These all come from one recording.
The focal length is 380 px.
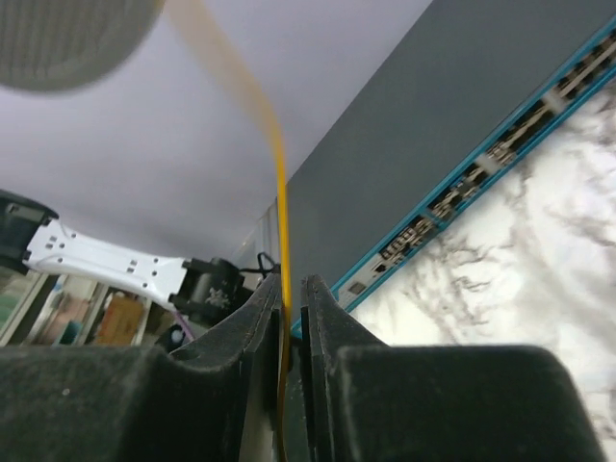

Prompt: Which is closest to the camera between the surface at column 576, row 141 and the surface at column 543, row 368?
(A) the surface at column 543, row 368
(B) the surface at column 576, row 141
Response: A

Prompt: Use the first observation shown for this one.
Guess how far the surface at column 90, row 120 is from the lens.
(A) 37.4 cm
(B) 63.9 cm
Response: B

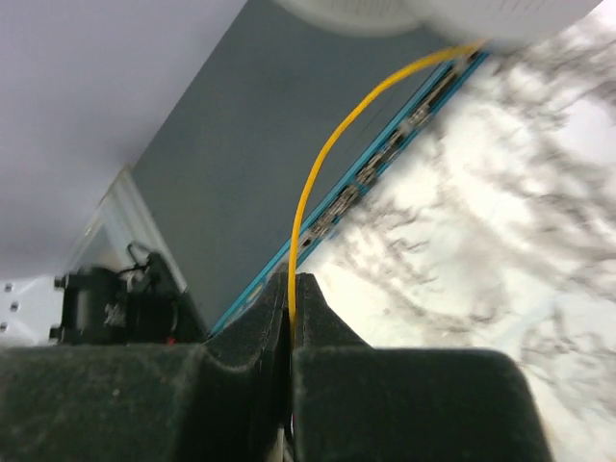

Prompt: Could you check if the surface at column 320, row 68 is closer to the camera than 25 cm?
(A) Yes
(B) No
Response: B

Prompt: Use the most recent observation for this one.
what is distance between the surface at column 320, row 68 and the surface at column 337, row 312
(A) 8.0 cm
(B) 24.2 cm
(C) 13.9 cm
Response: B

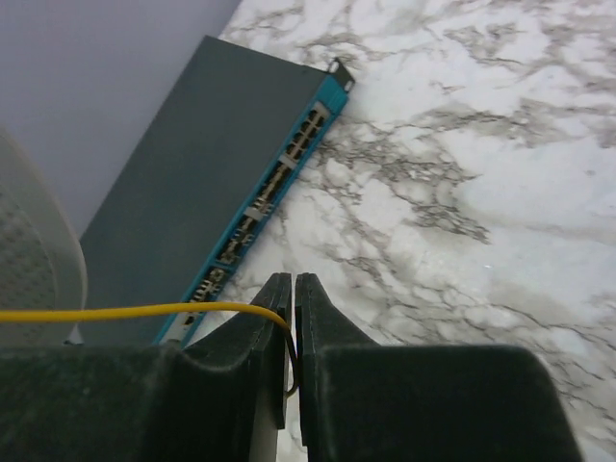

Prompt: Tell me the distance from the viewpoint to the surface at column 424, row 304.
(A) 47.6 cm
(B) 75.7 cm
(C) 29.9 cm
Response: C

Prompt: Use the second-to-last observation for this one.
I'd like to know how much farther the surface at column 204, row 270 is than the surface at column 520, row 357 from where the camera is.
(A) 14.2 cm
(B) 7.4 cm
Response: A

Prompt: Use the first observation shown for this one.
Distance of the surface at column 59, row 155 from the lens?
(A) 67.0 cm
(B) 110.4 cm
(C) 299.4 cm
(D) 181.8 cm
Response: A

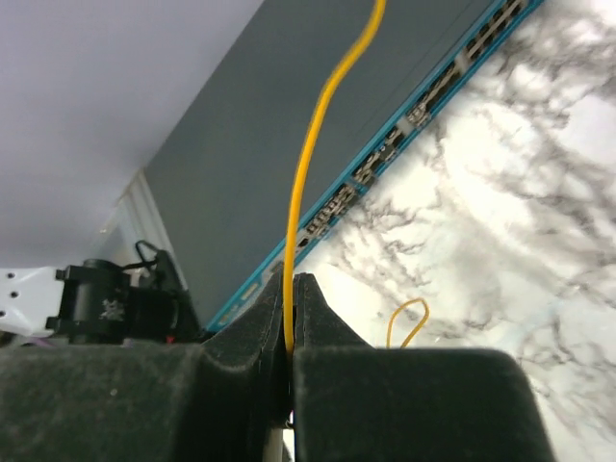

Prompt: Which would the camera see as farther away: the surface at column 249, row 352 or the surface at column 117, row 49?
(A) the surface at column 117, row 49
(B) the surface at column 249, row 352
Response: A

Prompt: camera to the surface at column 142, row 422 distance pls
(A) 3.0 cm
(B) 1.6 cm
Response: A

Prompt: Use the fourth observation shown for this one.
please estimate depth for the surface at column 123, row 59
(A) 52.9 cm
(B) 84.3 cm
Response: A

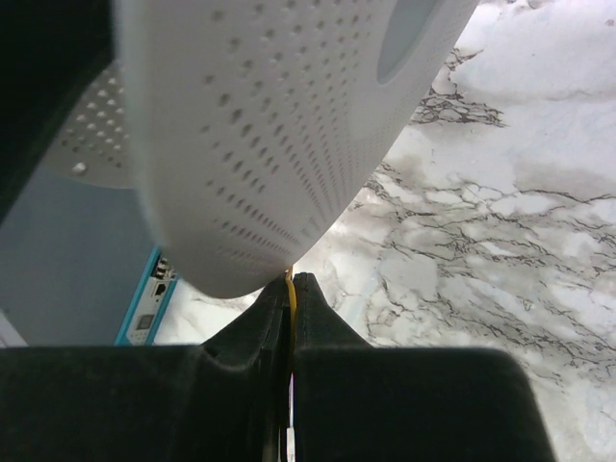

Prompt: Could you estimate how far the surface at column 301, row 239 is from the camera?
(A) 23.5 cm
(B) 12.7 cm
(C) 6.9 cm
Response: B

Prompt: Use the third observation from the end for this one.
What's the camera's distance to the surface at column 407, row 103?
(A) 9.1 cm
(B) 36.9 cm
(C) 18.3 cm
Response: B

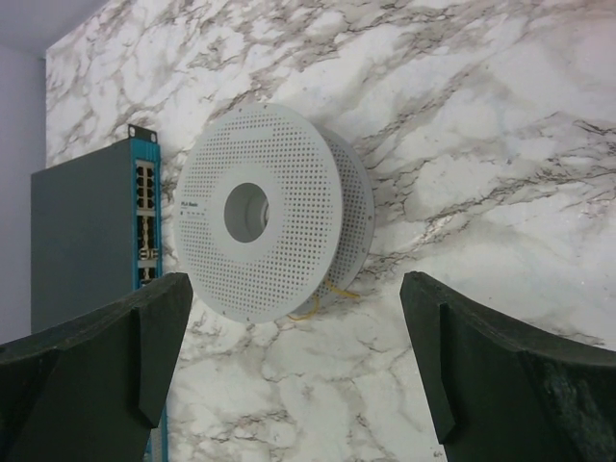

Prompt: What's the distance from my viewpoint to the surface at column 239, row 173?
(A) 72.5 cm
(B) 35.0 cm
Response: B

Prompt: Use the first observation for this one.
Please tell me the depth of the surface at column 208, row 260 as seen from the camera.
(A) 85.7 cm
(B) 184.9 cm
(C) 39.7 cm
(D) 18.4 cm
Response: A

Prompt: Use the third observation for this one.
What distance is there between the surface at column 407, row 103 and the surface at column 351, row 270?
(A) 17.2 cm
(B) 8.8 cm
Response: A

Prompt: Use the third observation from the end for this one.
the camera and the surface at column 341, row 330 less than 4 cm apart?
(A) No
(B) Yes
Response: A

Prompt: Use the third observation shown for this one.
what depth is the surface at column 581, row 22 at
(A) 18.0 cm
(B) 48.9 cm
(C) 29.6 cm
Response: C

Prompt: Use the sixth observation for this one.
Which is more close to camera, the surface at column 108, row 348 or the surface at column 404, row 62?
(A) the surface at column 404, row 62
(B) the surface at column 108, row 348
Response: B

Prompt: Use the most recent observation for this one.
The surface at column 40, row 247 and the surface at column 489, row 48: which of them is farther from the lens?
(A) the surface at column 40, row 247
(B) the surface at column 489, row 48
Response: A

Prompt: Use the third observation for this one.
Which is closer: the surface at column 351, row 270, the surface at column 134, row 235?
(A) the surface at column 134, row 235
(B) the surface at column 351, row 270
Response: B

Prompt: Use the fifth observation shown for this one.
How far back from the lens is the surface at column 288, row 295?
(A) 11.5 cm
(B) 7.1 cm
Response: A

